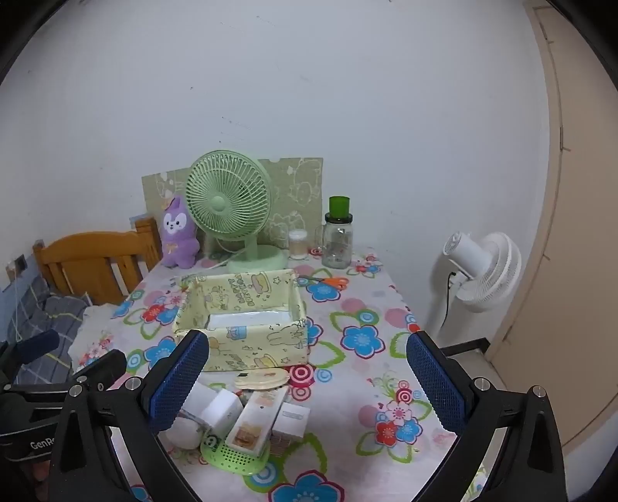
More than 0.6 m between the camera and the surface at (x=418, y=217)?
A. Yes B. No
A

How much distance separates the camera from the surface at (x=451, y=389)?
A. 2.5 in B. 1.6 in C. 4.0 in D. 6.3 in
A

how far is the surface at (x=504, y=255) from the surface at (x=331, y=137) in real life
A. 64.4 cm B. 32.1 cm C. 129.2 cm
A

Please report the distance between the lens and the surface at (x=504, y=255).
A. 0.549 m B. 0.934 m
A

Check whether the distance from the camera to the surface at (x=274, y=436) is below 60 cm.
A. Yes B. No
A

